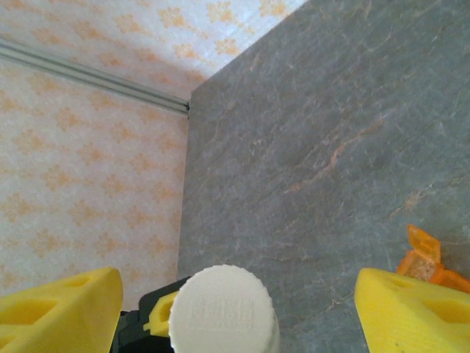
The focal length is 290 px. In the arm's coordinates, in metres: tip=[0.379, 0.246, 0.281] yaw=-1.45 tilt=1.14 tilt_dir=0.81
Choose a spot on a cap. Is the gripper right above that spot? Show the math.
Cap: at (224, 309)
Spot straight below the gripper: right of the image
Offset right in the image: about -0.019 m
Offset up in the image: about -0.011 m
Image right, in the arm's axes = (cos(yaw), sin(yaw)) = (cos(-1.45), sin(-1.45)) = (0.121, -0.993)
Image up, in the arm's axes = (-sin(yaw), cos(yaw)) = (0.993, 0.121)
Move = offset right * image right + offset up * image up = -0.019 * (0.121, -0.993) + (-0.011) * (0.993, 0.121) = (-0.013, 0.018) m
Goal = tip + move = (0.379, 0.246) + (-0.013, 0.018) = (0.366, 0.264) m
Length of the move = sqrt((-0.013)^2 + 0.018^2) = 0.022 m
Lined up (within 0.02 m)? 0.022 >= 0.02, so no
